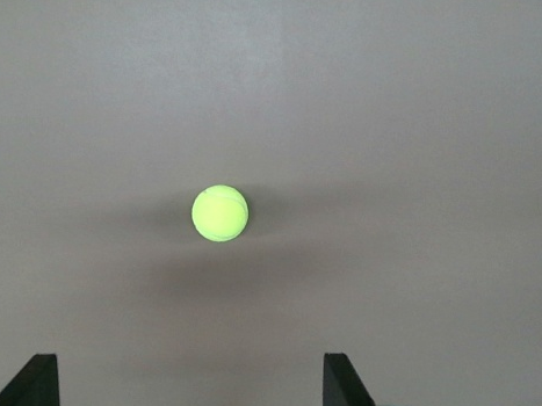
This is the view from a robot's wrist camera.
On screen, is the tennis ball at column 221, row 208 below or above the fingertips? above
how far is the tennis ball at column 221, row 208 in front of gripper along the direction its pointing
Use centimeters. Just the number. 31.9
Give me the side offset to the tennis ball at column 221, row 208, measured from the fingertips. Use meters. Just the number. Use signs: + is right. 0.010
